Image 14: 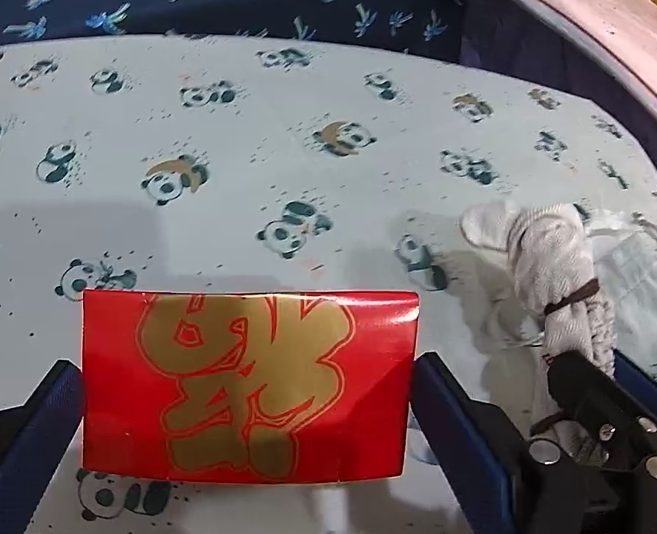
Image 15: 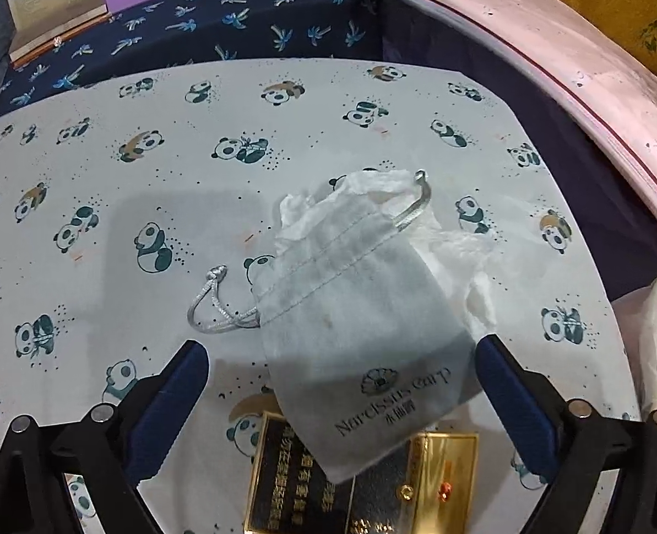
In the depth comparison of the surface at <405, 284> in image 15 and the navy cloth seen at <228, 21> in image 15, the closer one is the surface at <405, 284> in image 15.
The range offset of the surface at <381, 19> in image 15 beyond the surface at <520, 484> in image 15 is 40.9cm.
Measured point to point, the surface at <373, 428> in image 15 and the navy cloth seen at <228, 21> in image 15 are 52.9cm apart.
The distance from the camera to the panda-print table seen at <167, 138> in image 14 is 24.1cm.
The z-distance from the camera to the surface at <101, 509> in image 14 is 13.3cm.
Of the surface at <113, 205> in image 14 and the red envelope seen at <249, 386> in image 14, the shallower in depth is the red envelope seen at <249, 386> in image 14.
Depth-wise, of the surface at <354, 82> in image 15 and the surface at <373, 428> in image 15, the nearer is the surface at <373, 428> in image 15.
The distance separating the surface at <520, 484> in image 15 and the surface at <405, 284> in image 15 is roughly 12.4cm.
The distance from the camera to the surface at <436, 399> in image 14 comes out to 10.4cm.
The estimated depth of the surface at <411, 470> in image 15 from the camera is 11.8cm.
